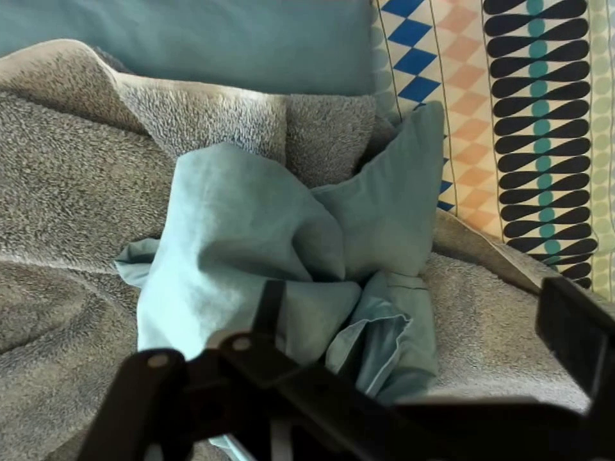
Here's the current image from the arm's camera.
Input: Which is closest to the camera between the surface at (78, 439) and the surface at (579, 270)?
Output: the surface at (78, 439)
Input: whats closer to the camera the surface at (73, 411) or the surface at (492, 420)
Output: the surface at (492, 420)
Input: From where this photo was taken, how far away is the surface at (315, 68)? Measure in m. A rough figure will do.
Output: 0.37 m
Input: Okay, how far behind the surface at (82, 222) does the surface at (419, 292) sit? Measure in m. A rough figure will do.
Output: 0.10 m
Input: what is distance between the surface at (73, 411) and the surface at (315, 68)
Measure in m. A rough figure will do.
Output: 0.33 m
